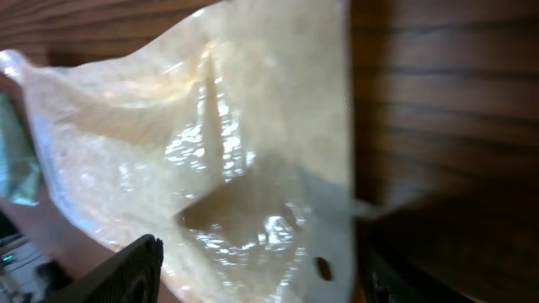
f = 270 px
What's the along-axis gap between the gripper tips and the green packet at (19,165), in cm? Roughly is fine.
about 18 cm
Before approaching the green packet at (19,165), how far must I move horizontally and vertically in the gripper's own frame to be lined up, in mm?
267 mm left; 64 mm down
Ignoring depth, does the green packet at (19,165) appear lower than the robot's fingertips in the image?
no
